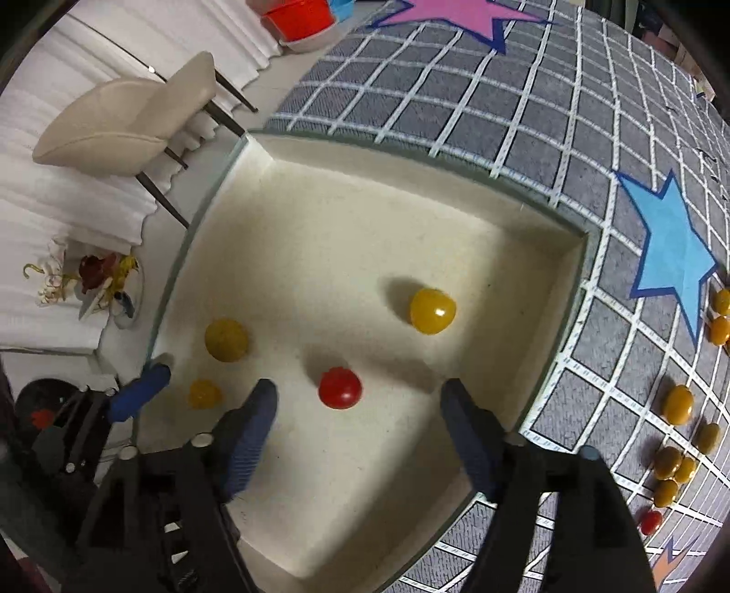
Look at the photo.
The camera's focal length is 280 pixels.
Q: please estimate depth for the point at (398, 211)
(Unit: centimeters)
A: 14.8 cm
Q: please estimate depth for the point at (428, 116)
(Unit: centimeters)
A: 15.2 cm
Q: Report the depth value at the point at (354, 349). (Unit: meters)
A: 0.145 m
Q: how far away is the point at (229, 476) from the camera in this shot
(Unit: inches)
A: 2.5 in
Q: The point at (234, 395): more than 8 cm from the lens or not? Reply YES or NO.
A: YES
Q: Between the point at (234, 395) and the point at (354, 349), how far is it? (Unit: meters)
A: 0.088 m
